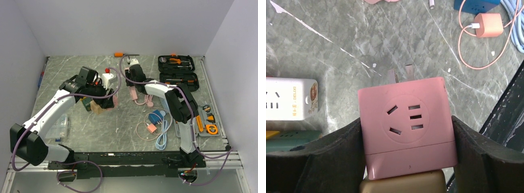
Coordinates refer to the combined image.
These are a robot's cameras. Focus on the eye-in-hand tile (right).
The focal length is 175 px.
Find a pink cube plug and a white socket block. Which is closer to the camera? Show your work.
Pink cube plug: at (409, 141), depth ≈ 11.0 cm
White socket block: at (285, 98), depth ≈ 22.4 cm
Compare the depths: 11.0 < 22.4
Answer: pink cube plug
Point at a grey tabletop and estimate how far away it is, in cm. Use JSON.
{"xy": [328, 48], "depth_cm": 28.5}
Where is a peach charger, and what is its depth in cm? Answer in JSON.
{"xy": [489, 24], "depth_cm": 32.3}
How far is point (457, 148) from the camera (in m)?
0.114
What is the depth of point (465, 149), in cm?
9.7
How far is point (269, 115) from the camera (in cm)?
22.3
